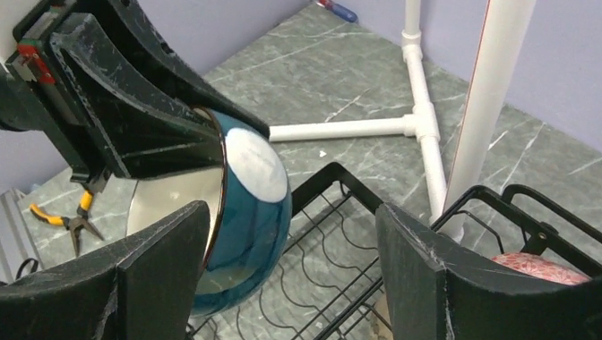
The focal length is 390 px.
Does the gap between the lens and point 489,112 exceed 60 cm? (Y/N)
N

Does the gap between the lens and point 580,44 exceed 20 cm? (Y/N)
Y

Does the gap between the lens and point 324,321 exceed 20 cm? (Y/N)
Y

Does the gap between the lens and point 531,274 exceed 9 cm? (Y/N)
Y

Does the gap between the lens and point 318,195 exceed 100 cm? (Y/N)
N

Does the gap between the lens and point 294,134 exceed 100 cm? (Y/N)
N

